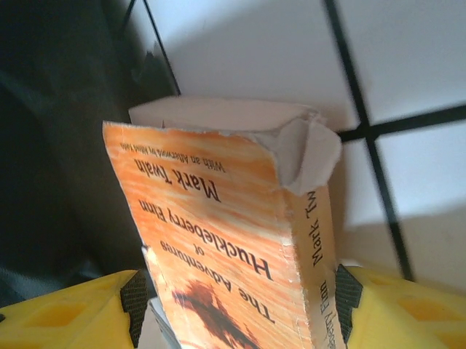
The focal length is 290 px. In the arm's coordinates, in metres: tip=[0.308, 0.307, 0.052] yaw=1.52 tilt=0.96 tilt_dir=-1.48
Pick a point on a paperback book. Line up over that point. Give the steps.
Paperback book: pixel (212, 218)
Going straight down, the gripper lands at: (256, 273)
Offset right in the picture ≈ -0.020 m
Offset up in the picture ≈ 0.012 m
Picture right, in the arm's axes = (cos(yaw), sin(yaw)) = (cos(1.52), sin(1.52)) = (0.051, 0.999)
Picture up, in the arm's axes = (-sin(yaw), cos(yaw)) = (-0.999, 0.051)
Move = offset right × picture right + offset up × picture up = -0.020 × (0.051, 0.999) + 0.012 × (-0.999, 0.051) = (-0.013, -0.019) m
Goal = tip + move = (0.308, 0.307) + (-0.013, -0.019) = (0.295, 0.288) m
Distance to move = √((-0.013)² + (-0.019)²) = 0.023 m
Lined up before moving (within 0.02 m)? 0.023 ≥ 0.02, so no
